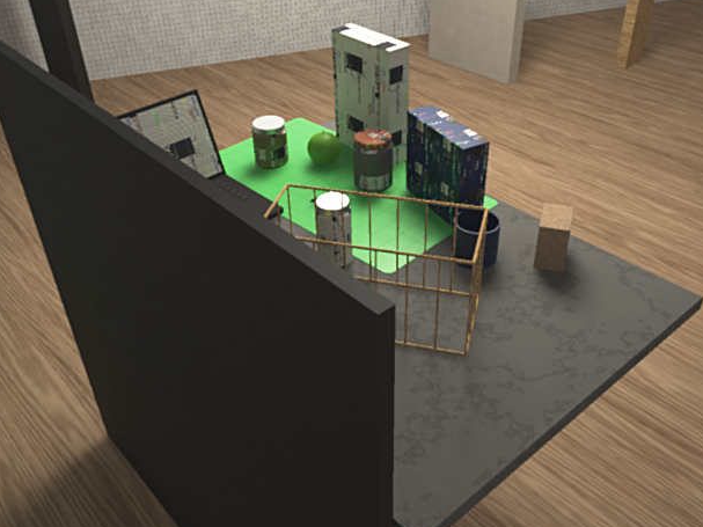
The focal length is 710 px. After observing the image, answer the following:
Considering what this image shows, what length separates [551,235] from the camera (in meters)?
1.272

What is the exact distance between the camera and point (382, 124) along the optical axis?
159.7 centimetres

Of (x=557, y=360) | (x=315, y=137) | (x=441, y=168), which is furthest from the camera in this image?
(x=315, y=137)

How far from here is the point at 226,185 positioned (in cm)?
157.1

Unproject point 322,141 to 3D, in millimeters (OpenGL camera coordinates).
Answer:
(-66, 275, -1615)

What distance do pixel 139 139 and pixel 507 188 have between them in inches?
83.60

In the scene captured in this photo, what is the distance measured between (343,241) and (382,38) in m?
0.533

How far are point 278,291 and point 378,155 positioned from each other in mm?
835

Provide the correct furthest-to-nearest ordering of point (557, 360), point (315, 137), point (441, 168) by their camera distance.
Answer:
point (315, 137) → point (441, 168) → point (557, 360)

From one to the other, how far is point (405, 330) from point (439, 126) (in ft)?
1.509

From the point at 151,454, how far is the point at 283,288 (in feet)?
3.183

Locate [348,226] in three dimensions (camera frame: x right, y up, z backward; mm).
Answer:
(-6, 67, -1290)

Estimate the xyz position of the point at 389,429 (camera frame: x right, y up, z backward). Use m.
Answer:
(0.036, -0.158, -0.681)

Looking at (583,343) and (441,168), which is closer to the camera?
(583,343)

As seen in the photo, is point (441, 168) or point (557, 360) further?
point (441, 168)

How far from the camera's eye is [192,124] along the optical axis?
155.3cm

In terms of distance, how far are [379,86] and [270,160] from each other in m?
0.299

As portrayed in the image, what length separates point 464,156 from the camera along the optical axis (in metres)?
1.328

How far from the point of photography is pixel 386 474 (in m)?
0.717

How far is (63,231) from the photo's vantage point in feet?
4.257

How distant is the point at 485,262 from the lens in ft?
4.320

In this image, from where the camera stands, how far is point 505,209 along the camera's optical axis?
1.490 metres
